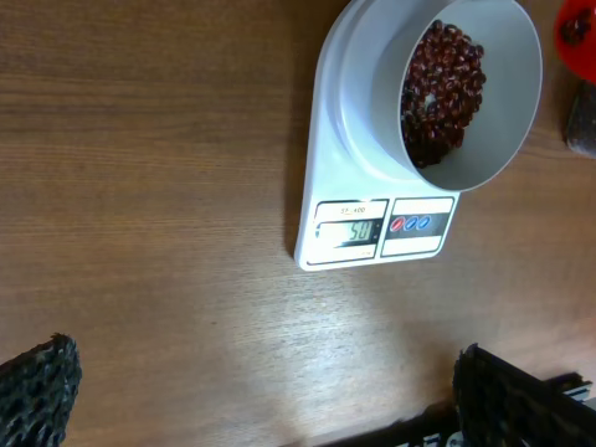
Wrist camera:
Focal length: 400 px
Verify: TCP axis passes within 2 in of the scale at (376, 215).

Nope.

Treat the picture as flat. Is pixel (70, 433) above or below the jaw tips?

Below.

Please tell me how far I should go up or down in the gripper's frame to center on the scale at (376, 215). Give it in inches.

Down by 2.7 in.

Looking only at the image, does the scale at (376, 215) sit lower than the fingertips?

Nope.

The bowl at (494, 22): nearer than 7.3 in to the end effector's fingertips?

Nope.

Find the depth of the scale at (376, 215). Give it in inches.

13.0 in.

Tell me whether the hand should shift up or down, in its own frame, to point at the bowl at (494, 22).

Up.

